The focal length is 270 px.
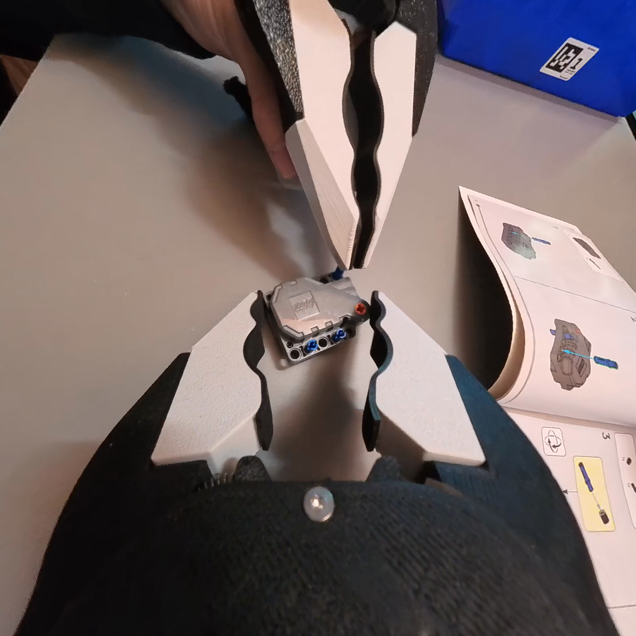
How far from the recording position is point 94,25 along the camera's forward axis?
0.172 m

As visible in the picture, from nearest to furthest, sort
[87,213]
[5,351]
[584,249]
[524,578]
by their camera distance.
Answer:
[524,578] → [5,351] → [87,213] → [584,249]

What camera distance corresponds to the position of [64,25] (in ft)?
0.567

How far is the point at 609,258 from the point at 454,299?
0.184 meters

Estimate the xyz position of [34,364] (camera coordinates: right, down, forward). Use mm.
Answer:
(-127, 21, 120)

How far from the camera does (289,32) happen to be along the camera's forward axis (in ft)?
0.305

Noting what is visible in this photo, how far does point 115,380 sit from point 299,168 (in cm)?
12.9

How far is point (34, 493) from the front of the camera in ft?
0.351

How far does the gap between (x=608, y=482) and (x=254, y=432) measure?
23.3 centimetres

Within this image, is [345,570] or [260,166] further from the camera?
[260,166]

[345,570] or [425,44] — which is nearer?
[345,570]

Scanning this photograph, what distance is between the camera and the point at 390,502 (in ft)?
0.164

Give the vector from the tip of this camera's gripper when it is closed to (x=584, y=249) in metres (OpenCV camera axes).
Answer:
(0.219, -0.042, 0.066)

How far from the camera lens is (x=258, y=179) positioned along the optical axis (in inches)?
7.10

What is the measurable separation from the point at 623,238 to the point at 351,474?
1.128 feet

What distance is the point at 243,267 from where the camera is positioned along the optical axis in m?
0.158

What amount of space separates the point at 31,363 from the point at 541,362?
0.812 ft

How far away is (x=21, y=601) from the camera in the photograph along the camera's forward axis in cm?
9.7

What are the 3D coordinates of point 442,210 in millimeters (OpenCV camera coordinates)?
(99, -86, 213)

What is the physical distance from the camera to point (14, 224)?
13.6 cm

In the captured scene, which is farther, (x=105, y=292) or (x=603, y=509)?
(x=603, y=509)

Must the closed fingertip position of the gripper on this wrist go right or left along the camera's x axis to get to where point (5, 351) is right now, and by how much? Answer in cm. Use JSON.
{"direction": "left", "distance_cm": 13.9}

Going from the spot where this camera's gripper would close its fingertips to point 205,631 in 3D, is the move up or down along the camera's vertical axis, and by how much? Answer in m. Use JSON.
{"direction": "down", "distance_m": 0.058}

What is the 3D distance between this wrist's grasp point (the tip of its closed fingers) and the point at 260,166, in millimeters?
104

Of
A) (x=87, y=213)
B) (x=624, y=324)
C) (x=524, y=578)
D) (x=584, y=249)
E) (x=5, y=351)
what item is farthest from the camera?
(x=584, y=249)

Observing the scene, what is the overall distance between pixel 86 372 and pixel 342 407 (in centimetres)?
12.5

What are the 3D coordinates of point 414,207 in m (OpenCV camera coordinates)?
(0.075, -0.086, 0.207)
